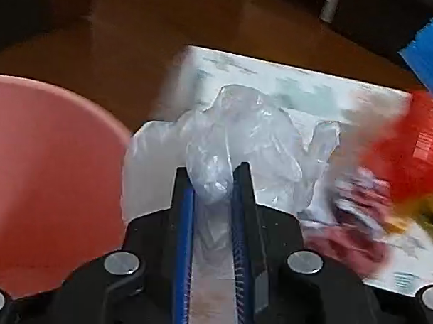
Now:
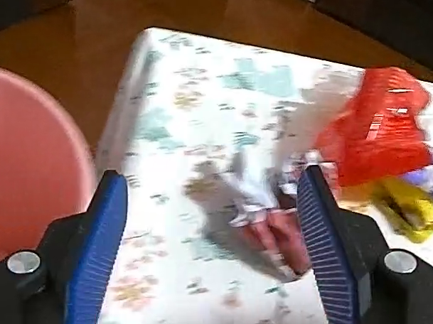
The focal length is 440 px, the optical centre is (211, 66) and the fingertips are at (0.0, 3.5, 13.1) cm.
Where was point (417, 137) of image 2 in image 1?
out of view
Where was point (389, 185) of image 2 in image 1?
out of view
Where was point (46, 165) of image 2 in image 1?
[92, 179]
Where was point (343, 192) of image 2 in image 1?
[393, 208]
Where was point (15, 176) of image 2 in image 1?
[57, 190]
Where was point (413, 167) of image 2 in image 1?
out of view
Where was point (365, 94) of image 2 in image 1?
[410, 115]
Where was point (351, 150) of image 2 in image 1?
[400, 169]
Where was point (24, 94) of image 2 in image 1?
[74, 108]
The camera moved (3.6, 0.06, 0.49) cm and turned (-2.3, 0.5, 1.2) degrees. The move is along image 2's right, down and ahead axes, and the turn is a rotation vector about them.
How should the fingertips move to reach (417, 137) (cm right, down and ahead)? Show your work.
Match in image 1: out of view, so can't triangulate
Depth ≈ 26.3 cm
Right of the camera ≈ 13.5 cm
Down from the camera ≈ 4.6 cm
From the fingertips = (right, down, depth) - fingertips = (13.5, 4.6, 26.3) - (0.0, 3.5, 13.1) = (13.5, 1.1, 13.2) cm
Between the fingers? no
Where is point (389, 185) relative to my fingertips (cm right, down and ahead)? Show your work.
Match in image 1: out of view, so can't triangulate
Depth ≈ 29.4 cm
Right of the camera ≈ 13.0 cm
Down from the camera ≈ 8.7 cm
From the fingertips = (right, down, depth) - fingertips = (13.0, 8.7, 29.4) - (0.0, 3.5, 13.1) = (13.0, 5.2, 16.3) cm
Between the fingers? no
